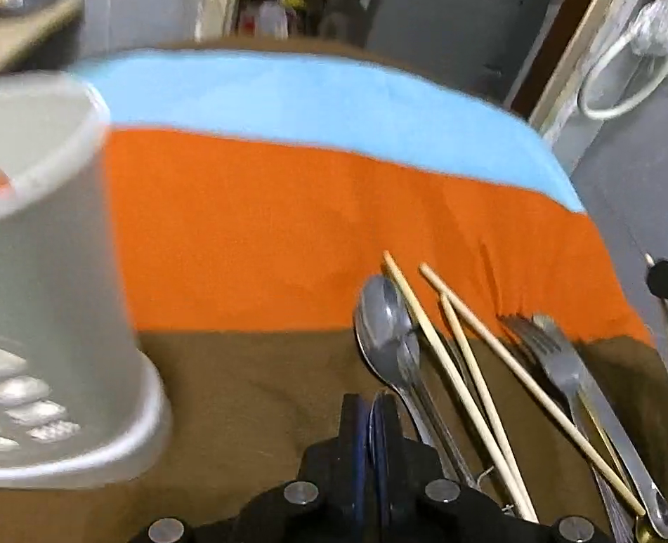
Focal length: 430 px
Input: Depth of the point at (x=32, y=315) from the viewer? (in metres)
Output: 0.073
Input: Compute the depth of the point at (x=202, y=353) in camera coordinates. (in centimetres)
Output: 18.3
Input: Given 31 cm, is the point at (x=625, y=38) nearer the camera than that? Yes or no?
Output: No.
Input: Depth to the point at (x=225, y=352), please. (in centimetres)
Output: 18.5
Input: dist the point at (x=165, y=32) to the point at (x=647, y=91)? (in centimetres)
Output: 89.0
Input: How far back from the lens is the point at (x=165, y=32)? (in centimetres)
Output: 59.9
